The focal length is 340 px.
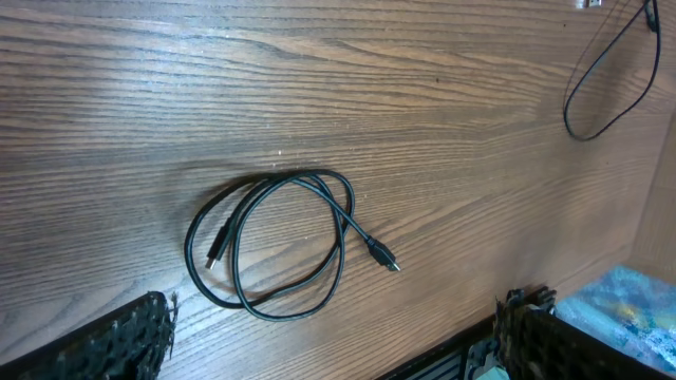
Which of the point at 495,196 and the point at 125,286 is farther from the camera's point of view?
the point at 495,196

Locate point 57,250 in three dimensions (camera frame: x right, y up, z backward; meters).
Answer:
(-0.169, -0.036, -0.204)

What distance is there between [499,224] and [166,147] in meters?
0.42

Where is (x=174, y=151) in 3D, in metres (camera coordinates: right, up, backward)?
(-0.108, 0.026, -0.224)

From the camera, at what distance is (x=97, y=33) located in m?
0.19

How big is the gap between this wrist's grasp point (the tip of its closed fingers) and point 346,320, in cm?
27.9

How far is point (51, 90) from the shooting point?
0.18 meters

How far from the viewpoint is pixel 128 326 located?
3.05 inches

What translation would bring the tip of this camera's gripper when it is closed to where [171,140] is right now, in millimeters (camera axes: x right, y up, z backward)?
(-108, 66, -126)

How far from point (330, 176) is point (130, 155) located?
5.84 inches

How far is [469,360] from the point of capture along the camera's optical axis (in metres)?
0.48

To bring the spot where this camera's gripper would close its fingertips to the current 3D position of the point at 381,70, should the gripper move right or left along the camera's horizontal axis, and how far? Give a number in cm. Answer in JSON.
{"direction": "right", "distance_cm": 3.7}

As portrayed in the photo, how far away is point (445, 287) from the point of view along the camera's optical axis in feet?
1.43

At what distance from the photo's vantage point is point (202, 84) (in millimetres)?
222

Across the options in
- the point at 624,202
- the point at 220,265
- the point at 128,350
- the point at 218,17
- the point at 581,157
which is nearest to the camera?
the point at 128,350

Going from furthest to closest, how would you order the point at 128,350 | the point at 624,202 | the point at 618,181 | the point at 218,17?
the point at 624,202, the point at 618,181, the point at 218,17, the point at 128,350

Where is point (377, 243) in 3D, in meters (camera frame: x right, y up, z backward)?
(0.036, -0.049, -0.323)

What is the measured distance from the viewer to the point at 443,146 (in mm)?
363

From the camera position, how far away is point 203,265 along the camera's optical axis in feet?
0.84

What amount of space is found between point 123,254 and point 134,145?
0.07 m

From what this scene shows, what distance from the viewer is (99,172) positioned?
0.20 m

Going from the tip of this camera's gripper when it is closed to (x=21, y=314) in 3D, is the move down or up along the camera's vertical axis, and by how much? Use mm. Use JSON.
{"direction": "down", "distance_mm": 40}

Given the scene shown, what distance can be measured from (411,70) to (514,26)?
15.8 cm

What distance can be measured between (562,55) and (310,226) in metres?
0.40

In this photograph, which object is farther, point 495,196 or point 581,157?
point 581,157

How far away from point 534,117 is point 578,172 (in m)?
0.19

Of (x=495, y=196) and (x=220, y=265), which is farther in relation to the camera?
(x=495, y=196)
